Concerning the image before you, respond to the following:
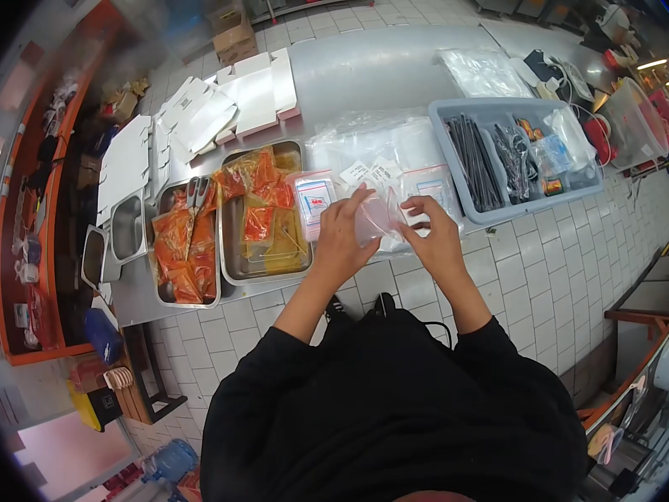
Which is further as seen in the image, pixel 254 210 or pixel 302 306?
pixel 254 210

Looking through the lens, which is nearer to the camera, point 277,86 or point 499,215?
point 499,215

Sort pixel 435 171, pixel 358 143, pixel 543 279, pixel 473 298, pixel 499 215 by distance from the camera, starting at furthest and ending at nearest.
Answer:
1. pixel 543 279
2. pixel 358 143
3. pixel 435 171
4. pixel 499 215
5. pixel 473 298

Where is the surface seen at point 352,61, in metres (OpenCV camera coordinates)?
(0.043, -0.538, 0.588)

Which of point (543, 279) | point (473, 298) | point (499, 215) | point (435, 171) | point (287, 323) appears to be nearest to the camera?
point (473, 298)

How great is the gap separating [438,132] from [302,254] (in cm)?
39.3

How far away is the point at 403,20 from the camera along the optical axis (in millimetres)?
1487

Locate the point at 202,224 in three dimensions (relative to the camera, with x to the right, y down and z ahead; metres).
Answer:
(-0.305, -0.059, 0.536)

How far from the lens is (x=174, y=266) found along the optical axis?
0.53 meters

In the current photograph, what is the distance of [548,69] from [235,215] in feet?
3.58

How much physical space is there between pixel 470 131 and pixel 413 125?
0.452ft

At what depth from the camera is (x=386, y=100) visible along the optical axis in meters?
0.55

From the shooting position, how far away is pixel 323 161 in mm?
539

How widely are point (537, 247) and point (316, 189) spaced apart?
5.060 feet

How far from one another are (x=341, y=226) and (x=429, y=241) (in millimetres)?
125

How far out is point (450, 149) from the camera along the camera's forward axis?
1.489ft

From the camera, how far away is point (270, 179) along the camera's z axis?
1.839ft

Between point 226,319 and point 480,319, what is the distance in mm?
1450

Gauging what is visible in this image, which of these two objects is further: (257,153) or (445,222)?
(257,153)

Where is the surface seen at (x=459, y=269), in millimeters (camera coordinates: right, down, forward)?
(176, 27, 332)

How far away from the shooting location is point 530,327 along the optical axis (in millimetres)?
1220

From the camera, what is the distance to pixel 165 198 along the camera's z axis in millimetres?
570

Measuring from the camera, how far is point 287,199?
1.846 feet
